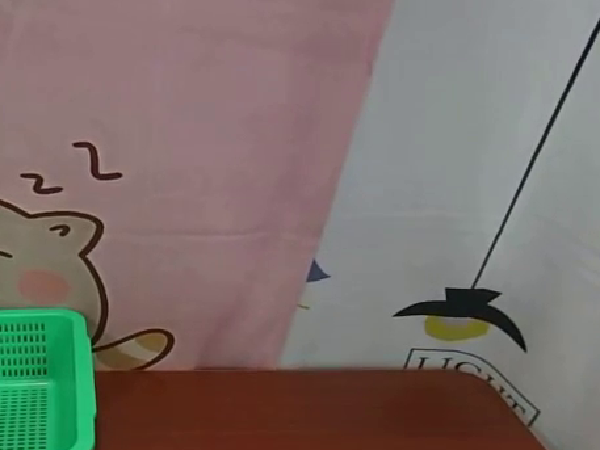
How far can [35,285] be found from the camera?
683 mm

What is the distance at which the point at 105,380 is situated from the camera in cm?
74.4

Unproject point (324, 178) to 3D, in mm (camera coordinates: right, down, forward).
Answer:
(23, -54, 708)

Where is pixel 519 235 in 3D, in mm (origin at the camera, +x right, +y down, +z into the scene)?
(240, 18, 814)

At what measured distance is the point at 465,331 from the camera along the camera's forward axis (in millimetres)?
895

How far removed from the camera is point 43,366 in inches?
27.64

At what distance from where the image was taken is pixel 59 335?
0.693 metres

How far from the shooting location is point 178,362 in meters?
0.788

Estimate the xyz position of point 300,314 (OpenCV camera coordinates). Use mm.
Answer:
(3, 123, 798)

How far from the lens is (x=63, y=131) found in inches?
23.21

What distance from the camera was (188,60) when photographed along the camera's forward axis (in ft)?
1.927

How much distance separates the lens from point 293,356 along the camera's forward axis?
0.846 metres
